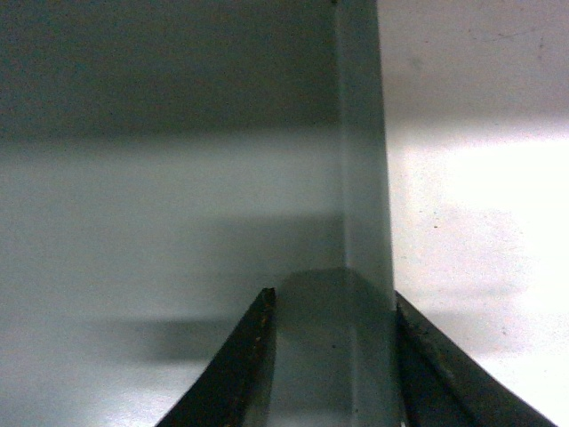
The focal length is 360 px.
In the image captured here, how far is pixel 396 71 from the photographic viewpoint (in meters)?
0.107

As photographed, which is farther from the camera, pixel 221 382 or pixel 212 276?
pixel 212 276

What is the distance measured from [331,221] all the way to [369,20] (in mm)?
63

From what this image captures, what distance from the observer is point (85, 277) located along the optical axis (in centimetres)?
10.8

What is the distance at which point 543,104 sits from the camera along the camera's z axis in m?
0.112

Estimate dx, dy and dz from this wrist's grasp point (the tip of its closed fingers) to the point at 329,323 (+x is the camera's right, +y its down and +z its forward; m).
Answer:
(0.002, 0.008, 0.003)

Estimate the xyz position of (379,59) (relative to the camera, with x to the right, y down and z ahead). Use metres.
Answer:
(0.026, -0.048, 0.106)

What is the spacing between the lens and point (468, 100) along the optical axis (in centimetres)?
11.0

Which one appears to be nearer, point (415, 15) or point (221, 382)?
point (221, 382)

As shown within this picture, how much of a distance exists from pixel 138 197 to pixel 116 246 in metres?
0.016

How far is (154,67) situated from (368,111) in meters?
0.070

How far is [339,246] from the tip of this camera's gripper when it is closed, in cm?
1.6

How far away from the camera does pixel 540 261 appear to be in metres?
0.107

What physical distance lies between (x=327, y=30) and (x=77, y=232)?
0.101 m

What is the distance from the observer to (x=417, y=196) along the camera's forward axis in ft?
0.343

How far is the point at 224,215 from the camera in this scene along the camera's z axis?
10.9 centimetres

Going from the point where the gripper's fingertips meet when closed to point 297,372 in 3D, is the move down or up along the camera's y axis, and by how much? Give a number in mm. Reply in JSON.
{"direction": "down", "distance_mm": 22}

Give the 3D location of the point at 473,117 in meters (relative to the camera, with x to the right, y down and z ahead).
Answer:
(0.056, -0.031, 0.109)

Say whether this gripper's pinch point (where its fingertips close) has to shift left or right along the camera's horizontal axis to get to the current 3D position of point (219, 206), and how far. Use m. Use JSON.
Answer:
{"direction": "left", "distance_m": 0.031}

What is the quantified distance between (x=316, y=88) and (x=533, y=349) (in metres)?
0.102

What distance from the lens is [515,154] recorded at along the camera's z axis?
0.109m

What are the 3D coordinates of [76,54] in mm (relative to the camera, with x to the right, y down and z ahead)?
(-70, -53, 115)

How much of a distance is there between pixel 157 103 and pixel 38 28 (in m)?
0.044

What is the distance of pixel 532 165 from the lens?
0.360ft
